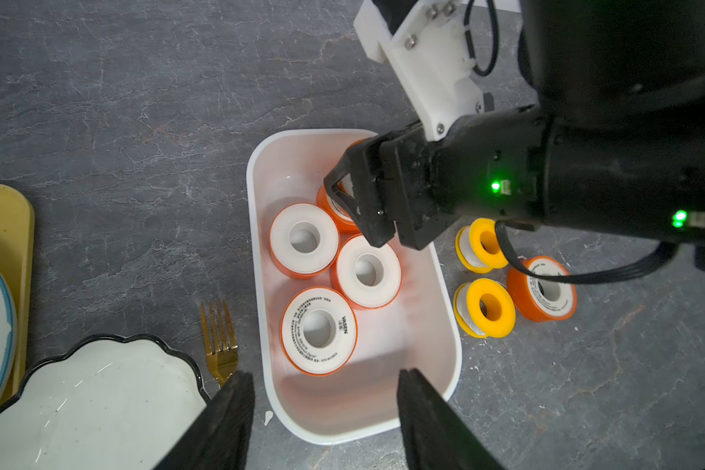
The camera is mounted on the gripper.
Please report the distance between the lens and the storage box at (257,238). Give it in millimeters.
230mm
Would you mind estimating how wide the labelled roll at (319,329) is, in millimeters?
69mm
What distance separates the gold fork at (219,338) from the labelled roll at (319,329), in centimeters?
9.1cm
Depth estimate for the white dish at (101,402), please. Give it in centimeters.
21.7cm
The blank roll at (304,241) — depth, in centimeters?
28.9cm
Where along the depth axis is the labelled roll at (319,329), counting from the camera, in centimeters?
25.9cm
